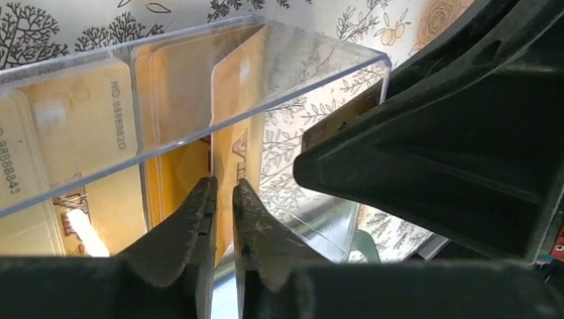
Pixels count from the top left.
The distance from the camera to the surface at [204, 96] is 15.2 centimetres.
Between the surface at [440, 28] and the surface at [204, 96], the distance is 18.3 centimetres.
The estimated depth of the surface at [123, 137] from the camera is 13.5 centimetres.
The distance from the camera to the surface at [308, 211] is 27.6 centimetres.
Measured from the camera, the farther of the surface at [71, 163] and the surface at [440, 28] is the surface at [440, 28].
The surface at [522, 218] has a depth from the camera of 14.3 centimetres.
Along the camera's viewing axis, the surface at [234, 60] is 16.2 centimetres out.
